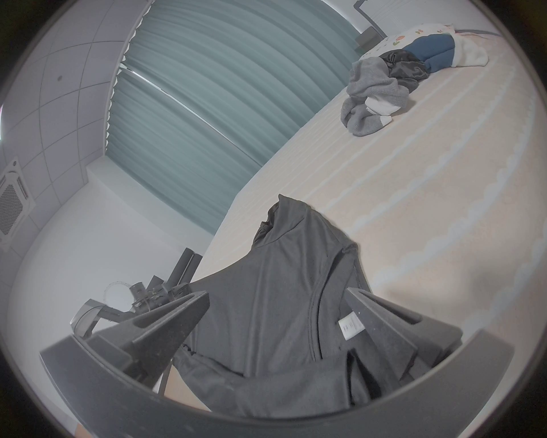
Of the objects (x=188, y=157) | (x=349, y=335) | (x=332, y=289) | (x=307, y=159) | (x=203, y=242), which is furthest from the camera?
(x=203, y=242)

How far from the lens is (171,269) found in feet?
6.416

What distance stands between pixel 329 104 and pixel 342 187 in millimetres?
1008

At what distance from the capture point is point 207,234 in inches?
103.43

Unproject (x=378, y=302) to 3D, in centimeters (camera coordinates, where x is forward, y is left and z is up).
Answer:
(6.4, -5.8, -4.6)

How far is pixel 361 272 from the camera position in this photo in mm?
138

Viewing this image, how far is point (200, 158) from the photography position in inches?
65.82

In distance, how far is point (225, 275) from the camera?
16.75 inches

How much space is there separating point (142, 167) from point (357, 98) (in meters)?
2.749

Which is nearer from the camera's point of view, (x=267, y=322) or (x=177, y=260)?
(x=267, y=322)

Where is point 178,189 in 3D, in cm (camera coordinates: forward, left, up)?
(200.5, 145.1, 44.7)

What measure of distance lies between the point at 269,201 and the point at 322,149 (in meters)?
0.258

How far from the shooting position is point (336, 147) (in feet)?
1.169

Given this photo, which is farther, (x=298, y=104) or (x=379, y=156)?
(x=298, y=104)

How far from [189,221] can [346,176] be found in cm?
268.6

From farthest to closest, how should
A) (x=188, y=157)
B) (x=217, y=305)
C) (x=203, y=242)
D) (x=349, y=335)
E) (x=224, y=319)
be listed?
(x=203, y=242) → (x=188, y=157) → (x=217, y=305) → (x=224, y=319) → (x=349, y=335)

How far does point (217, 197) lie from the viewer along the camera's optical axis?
205.0 centimetres

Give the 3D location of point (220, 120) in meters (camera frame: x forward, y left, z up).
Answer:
(1.356, 0.570, 1.054)

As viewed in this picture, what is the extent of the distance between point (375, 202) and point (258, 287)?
0.771 feet

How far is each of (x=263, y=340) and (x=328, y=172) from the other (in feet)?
1.116

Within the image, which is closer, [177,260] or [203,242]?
[177,260]

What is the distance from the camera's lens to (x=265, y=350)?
15.8 centimetres

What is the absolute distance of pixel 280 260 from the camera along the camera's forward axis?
0.258 metres
